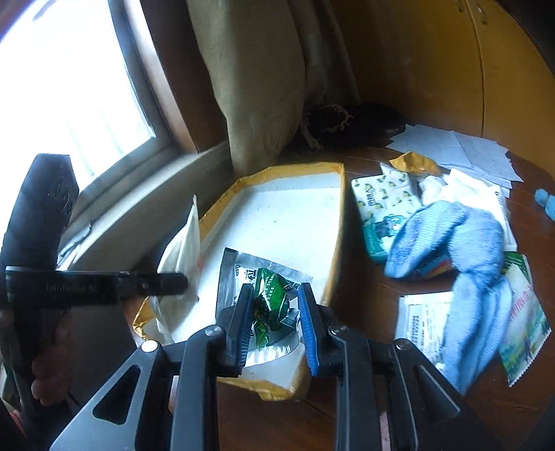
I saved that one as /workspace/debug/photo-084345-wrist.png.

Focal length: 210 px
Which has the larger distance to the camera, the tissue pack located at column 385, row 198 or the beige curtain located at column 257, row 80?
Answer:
the beige curtain
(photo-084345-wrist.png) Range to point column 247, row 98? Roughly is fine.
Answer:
293 mm
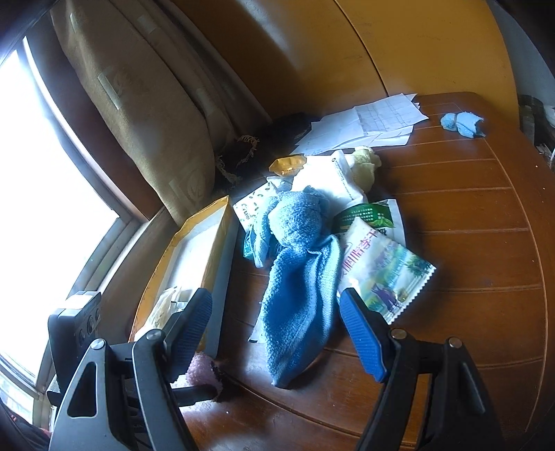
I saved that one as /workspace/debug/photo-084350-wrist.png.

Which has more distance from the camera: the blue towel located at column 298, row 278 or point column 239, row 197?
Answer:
point column 239, row 197
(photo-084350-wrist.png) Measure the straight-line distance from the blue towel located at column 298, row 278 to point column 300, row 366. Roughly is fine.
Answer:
75 mm
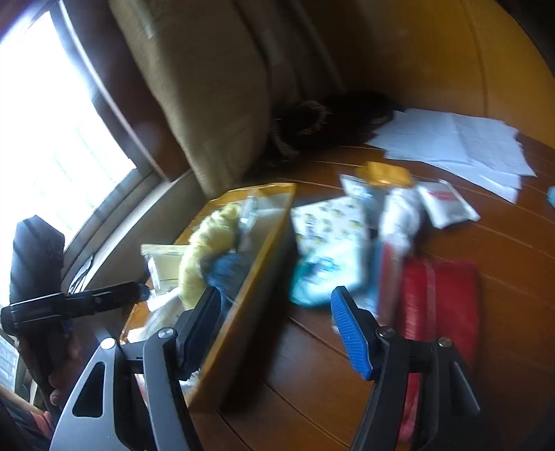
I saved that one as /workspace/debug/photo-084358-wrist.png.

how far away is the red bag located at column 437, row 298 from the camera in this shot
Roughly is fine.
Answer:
128 mm
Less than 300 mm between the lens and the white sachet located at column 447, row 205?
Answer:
yes
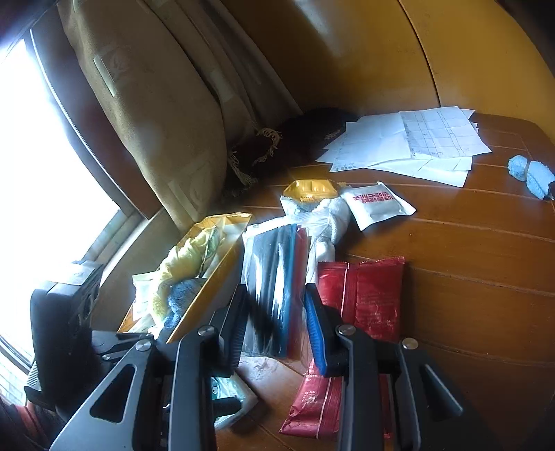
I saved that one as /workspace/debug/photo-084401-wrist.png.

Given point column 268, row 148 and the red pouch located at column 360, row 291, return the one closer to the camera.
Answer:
the red pouch located at column 360, row 291
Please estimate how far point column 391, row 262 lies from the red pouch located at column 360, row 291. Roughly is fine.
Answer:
45 mm
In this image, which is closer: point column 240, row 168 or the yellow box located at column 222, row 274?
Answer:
the yellow box located at column 222, row 274
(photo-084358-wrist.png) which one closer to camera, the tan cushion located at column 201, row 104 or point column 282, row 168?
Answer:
the tan cushion located at column 201, row 104
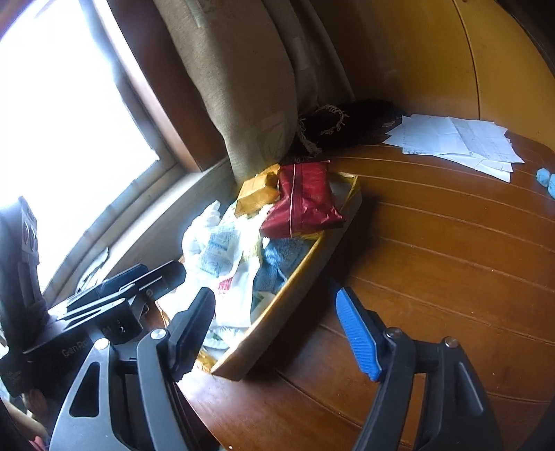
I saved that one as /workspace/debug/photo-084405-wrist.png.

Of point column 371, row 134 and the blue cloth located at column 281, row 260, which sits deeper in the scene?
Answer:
point column 371, row 134
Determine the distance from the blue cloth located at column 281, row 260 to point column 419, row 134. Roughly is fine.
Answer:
434 mm
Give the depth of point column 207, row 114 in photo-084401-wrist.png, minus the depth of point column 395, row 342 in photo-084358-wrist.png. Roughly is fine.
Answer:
326 mm
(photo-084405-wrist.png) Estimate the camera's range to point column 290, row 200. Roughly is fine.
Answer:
219 mm
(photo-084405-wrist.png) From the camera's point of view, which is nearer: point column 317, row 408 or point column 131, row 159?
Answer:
point column 317, row 408
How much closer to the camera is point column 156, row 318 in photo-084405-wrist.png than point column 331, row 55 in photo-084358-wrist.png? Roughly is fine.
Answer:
125 mm
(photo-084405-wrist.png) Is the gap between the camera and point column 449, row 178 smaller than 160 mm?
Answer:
no
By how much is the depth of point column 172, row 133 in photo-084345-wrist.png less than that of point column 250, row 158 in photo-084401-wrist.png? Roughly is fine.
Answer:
94 mm
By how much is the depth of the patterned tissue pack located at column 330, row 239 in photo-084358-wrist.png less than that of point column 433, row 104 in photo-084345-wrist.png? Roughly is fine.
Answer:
176 mm
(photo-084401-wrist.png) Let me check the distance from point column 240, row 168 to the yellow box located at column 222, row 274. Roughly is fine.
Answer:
300 mm
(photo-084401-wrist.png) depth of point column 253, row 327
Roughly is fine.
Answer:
113 mm
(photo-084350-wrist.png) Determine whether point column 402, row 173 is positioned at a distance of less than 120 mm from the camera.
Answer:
no
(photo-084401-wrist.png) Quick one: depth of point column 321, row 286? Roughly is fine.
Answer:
187 mm
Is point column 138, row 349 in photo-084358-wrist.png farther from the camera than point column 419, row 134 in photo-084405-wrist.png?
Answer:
no
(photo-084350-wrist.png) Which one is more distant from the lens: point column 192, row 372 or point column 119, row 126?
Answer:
point column 119, row 126
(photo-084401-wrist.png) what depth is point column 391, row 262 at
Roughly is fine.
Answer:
175 mm
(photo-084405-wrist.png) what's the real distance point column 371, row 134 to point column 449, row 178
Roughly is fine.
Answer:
247 mm
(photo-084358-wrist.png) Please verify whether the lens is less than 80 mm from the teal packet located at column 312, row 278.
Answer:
no
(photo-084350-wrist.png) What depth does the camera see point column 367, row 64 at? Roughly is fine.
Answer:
393 mm
